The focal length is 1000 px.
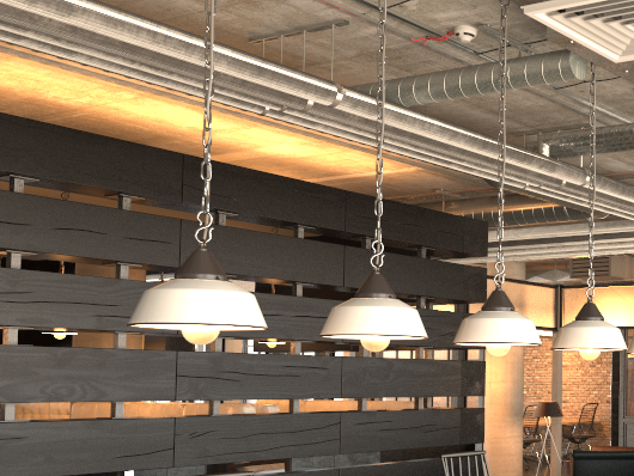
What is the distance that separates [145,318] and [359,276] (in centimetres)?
445

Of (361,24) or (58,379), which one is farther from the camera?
(58,379)

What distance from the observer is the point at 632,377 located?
13.5 m

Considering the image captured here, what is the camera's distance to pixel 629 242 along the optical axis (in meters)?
9.08

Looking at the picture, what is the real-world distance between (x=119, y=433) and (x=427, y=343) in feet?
8.00

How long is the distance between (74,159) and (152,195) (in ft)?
1.47

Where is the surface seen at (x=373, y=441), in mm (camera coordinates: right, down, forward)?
(357, 1446, 7474)

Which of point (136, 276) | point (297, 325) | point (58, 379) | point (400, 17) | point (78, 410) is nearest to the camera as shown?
point (400, 17)

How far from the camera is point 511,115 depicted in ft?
21.3

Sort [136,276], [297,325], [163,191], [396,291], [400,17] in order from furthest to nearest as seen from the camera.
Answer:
[136,276], [396,291], [297,325], [163,191], [400,17]

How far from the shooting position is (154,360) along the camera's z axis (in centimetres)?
646

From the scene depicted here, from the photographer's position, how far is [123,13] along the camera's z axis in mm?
4436

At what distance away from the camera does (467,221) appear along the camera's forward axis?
27.3 ft

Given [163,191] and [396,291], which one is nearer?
[163,191]

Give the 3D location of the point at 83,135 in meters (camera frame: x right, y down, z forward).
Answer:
(-1.14, -0.52, 6.33)

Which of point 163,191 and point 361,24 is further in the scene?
point 163,191

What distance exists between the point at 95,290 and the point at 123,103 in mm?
1390

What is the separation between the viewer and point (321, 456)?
723 centimetres

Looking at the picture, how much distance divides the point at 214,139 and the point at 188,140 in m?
0.21

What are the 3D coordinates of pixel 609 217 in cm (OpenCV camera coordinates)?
(275, -27, 991)

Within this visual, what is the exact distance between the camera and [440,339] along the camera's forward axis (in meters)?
8.01

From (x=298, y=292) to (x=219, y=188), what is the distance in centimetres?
91

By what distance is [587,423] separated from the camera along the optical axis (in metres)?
17.7
